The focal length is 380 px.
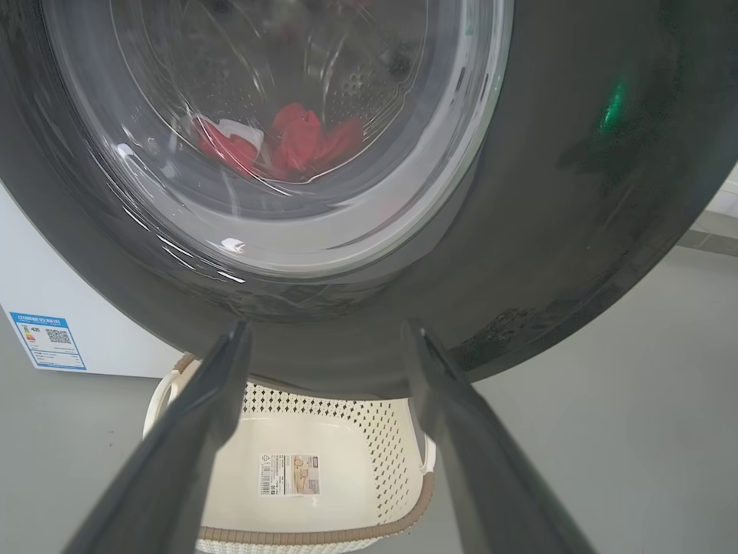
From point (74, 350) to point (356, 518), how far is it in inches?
16.84

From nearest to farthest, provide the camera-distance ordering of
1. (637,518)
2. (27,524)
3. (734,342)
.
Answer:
(27,524), (637,518), (734,342)

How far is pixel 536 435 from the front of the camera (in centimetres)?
63.8

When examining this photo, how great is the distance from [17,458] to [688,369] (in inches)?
47.41

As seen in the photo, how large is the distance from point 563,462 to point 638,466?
0.14 meters

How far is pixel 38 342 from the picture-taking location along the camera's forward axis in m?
0.44

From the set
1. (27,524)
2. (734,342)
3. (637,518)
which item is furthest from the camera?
(734,342)

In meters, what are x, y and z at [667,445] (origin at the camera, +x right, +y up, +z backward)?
(0.510, -0.290, -0.689)

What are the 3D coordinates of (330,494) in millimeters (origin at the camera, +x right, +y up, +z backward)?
(-50, -279, -479)

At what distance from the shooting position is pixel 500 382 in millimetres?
702

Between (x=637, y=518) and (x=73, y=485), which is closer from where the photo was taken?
(x=73, y=485)

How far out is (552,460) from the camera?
61.0 centimetres

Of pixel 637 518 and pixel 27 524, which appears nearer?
pixel 27 524

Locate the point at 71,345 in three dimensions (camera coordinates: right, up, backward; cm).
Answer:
(-39.5, -9.2, -45.3)

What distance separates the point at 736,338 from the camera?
3.260 feet

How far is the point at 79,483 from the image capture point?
408mm

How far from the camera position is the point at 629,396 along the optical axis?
76.2 cm

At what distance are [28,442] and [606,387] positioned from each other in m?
0.94

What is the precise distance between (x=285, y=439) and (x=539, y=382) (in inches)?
18.90

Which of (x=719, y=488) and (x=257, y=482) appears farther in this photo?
(x=719, y=488)

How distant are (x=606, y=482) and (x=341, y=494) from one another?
1.357 feet

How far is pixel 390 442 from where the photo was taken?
48.4cm

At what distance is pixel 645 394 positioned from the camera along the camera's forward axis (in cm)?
77.5
